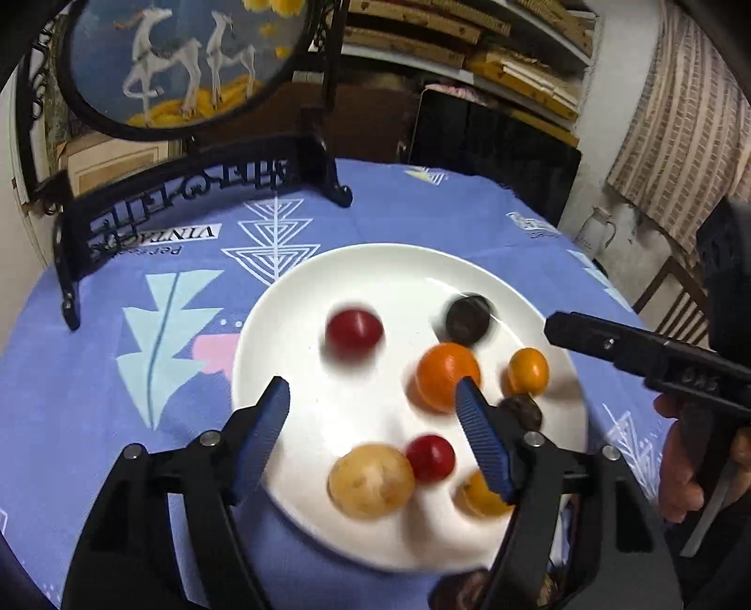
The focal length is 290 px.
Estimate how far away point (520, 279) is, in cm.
33.1
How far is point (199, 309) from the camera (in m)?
0.215
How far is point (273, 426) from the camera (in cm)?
9.7
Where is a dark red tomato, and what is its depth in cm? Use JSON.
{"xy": [431, 456], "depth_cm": 13.8}
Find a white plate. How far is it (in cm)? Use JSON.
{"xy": [340, 409], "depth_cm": 17.7}
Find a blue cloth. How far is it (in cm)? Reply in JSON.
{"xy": [144, 371], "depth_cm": 16.3}
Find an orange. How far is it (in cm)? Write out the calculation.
Position in the image: (444, 363)
Opposite edges: (422, 399), (470, 350)
Apparent size = sqrt((470 - 422)**2 + (399 - 350)**2) = 69 px
Actual size ~ 4.3 cm
Distance = focal length * actual size / apparent size = 290 * 4.3 / 69 = 18.1 cm
